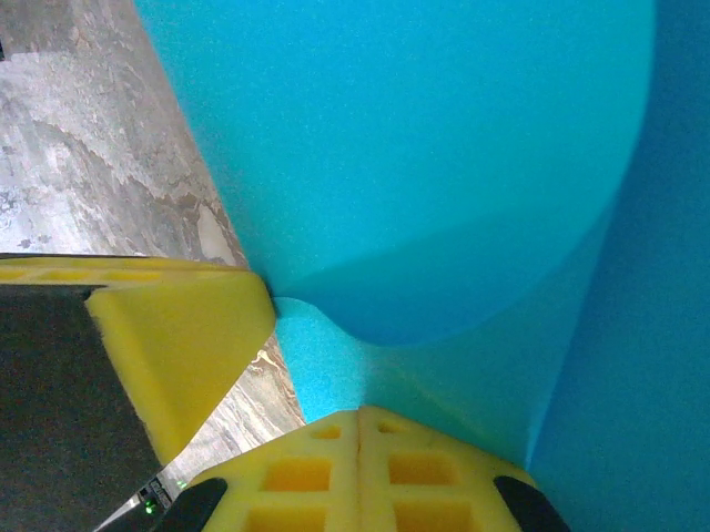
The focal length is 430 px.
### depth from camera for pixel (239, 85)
Around 90 mm.

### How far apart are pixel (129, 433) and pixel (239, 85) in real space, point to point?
approx 71 mm

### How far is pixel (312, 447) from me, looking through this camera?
Pixel (312, 447) sits about 73 mm away.

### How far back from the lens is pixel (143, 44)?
Roughly 117 mm from the viewpoint.

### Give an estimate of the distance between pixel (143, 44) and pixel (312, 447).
Roughly 113 mm in a straight line.

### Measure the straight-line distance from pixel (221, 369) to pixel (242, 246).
34 mm

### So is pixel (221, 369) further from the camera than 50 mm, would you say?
Yes.

